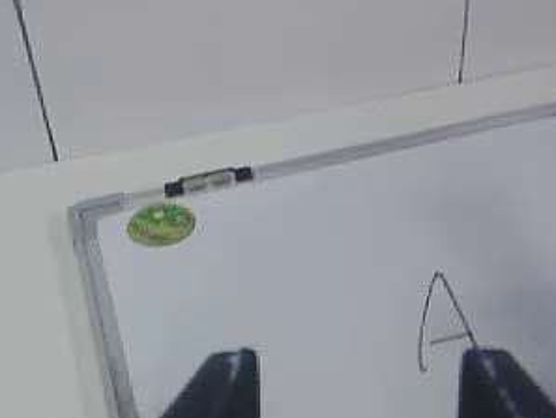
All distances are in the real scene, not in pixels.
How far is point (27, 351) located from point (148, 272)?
0.104 m

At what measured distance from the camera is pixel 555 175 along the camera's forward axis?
778 millimetres

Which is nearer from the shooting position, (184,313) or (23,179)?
(184,313)

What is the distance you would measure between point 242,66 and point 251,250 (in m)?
0.196

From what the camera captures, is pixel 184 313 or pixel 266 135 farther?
pixel 266 135

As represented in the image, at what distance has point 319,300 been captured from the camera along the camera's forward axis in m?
0.676

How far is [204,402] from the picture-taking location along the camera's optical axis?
0.331ft

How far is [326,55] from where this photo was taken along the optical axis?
33.59 inches

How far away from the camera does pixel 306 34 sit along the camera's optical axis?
0.833 m

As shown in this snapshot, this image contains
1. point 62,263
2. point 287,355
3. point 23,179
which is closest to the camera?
point 287,355

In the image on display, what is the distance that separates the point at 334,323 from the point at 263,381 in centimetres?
7.1

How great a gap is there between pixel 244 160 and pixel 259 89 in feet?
0.250

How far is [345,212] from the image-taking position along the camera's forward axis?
2.469 ft

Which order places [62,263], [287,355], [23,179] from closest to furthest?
[287,355], [62,263], [23,179]

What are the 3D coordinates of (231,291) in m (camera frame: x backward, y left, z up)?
(-0.690, 0.034, -0.061)

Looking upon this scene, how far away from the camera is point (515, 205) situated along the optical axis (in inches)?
29.44

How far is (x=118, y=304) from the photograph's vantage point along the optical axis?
0.686 m

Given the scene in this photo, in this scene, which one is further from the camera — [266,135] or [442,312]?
[266,135]

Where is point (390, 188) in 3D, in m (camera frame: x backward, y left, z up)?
(-0.773, -0.095, 0.017)

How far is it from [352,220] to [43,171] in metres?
0.277

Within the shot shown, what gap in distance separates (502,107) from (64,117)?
40.5 cm

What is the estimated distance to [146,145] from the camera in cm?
85.4

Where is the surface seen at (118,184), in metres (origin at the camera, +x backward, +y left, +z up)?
(-0.801, 0.136, 0.021)
